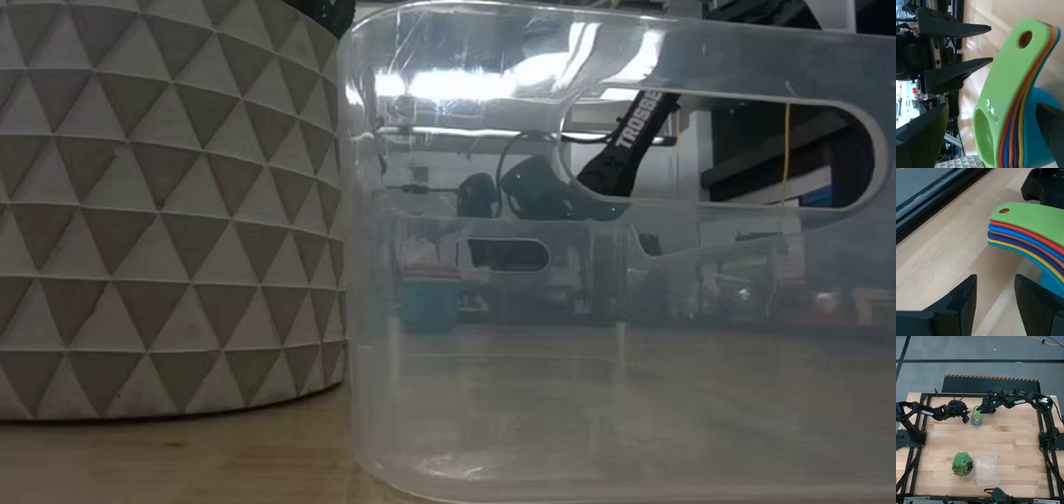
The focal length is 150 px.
- How far are the tips of the gripper jaws from the handles near [1030, 51]? Tell me briefly.
- 5.0cm away.
- Is 1cm more than the distance from the fingertips to the cups near [1018, 93]? Answer yes or no.
- no
